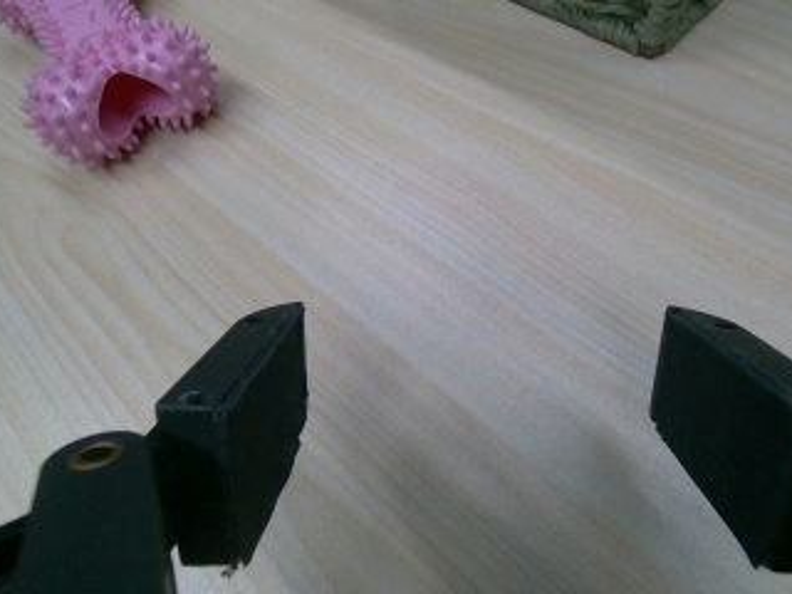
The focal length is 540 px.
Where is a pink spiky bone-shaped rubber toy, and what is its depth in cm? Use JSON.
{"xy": [127, 77], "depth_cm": 17.1}
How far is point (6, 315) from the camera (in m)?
0.152
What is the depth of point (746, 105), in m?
0.166
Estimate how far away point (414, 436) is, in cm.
12.4
